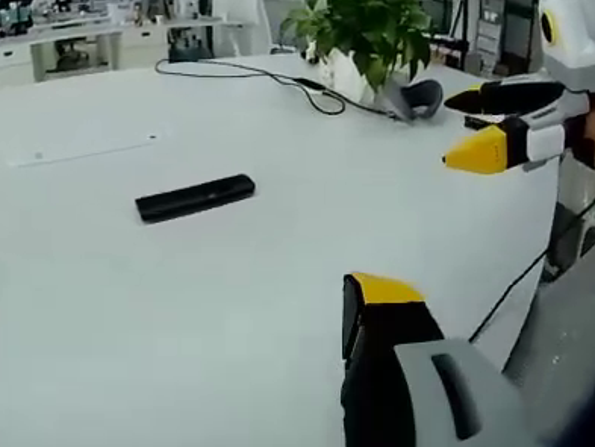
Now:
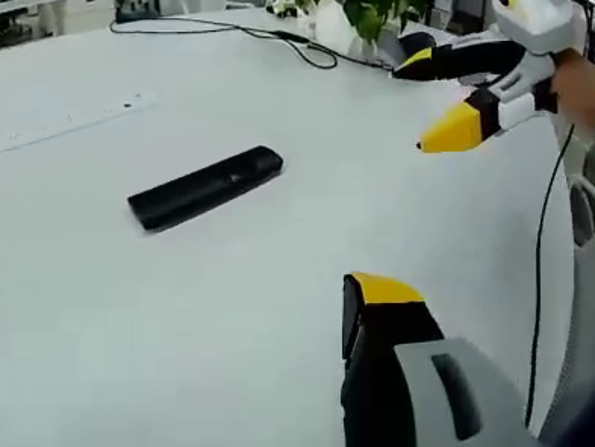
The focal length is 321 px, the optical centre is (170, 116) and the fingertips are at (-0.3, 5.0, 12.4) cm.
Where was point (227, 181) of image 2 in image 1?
[208, 196]
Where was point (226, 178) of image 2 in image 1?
[207, 194]
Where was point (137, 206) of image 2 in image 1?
[141, 206]
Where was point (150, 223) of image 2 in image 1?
[148, 217]
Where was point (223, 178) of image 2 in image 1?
[205, 194]
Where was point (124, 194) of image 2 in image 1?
[135, 200]
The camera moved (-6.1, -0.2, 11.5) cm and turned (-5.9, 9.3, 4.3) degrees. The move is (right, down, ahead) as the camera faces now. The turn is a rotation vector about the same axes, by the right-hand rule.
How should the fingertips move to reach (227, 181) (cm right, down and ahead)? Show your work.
Same point in image 1: (208, 196)
Lens distortion: small
Corrected for the turn = (208, 196) rotated by (5.9, -9.3, -4.3) degrees = (160, 160)
Parallax in x = 160 - 227 = -67 px
Pixels from centre = 160 - 170 = -10 px
Depth = (focal length * move right - pixels from centre * move ahead) / parallax = (321 * (-6.1) - (-10) * 11.5) / (-67) = (-1958.1 - (-115)) / (-67) = -1843.1 / (-67) = 27.5 cm
Right of the camera ~ 5.0 cm
Down from the camera ~ 5.7 cm
From the fingertips = (right, down, depth) - fingertips = (5.0, 5.7, 27.5) - (-0.3, 5.0, 12.4) = (5.3, 0.7, 15.1) cm
Between the fingers? no
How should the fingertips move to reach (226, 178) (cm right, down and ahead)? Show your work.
Same point in image 1: (207, 194)
Lens distortion: small
Corrected for the turn = (207, 194) rotated by (5.9, -9.3, -4.3) degrees = (159, 158)
Parallax in x = 159 - 226 = -67 px
Pixels from centre = 159 - 170 = -11 px
Depth = (focal length * move right - pixels from centre * move ahead) / parallax = (321 * (-6.1) - (-11) * 11.5) / (-67) = (-1958.1 - (-126.5)) / (-67) = -1831.6 / (-67) = 27.3 cm
Right of the camera = (x - centre x) * depth / focal length = (226 - 170) * 27.3 / 321 = 4.8 cm
Down from the camera = (y - centre y) * depth / focal length = (178 - 116) * 27.3 / 321 = 5.3 cm
From the fingertips = (right, down, depth) - fingertips = (4.8, 5.3, 27.3) - (-0.3, 5.0, 12.4) = (5.1, 0.3, 14.9) cm
Between the fingers? no
